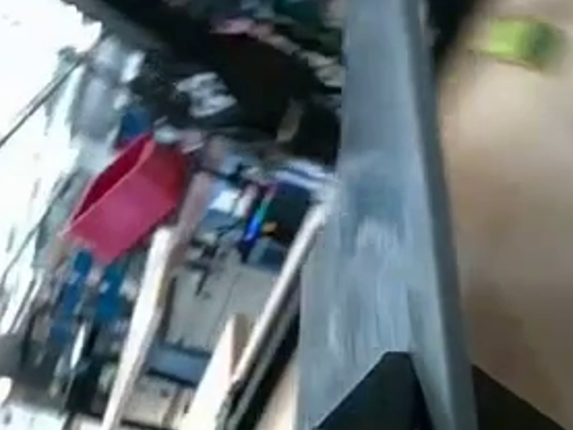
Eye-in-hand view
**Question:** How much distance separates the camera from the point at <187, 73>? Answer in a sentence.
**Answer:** The distance from the camera to the point at <187, 73> is 21.0 in.

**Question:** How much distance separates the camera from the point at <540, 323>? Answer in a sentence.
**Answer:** The distance from the camera to the point at <540, 323> is 12.9 in.

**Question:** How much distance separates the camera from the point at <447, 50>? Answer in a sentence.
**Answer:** The distance from the camera to the point at <447, 50> is 23.2 in.

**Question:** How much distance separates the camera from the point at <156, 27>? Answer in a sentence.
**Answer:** The distance from the camera to the point at <156, 27> is 20.0 in.

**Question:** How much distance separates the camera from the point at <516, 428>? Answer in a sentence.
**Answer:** The distance from the camera to the point at <516, 428> is 2.8 in.

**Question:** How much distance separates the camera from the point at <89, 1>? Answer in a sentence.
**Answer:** The distance from the camera to the point at <89, 1> is 19.2 in.

